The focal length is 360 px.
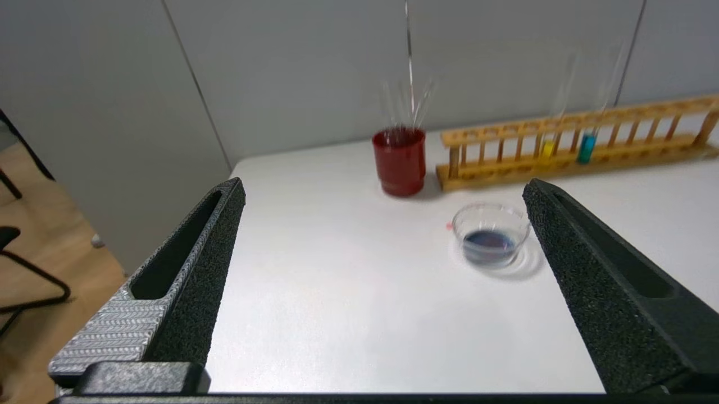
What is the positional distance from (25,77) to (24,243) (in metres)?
2.075

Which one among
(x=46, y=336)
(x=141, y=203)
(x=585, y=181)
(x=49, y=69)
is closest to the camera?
(x=585, y=181)

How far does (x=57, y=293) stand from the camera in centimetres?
173.5

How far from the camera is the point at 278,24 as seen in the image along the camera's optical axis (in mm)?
633

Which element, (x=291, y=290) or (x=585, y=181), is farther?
(x=585, y=181)

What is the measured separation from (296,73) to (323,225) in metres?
0.316

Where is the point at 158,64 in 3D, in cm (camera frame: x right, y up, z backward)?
(-36.8, 25.1, -67.1)

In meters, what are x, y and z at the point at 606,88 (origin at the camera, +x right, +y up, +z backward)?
(0.485, 0.214, -0.694)

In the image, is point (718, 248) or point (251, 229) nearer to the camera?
point (718, 248)

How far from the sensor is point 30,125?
74.3 cm

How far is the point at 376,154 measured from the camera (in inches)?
21.81

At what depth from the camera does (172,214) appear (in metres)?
0.886

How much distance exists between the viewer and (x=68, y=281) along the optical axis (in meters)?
1.800

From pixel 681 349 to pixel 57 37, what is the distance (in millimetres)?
884

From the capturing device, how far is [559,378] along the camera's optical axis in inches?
12.51

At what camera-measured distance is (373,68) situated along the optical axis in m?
0.679

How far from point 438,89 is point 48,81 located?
751 millimetres

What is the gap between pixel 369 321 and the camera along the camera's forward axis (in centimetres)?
39.8

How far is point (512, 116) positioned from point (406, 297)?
1.616 feet

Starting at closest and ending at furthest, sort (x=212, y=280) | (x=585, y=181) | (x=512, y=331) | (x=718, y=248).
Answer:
(x=212, y=280) < (x=512, y=331) < (x=718, y=248) < (x=585, y=181)

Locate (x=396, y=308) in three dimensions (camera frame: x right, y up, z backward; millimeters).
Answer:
(46, -123, -406)

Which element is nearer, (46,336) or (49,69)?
(49,69)

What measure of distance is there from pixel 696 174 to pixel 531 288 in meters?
0.332
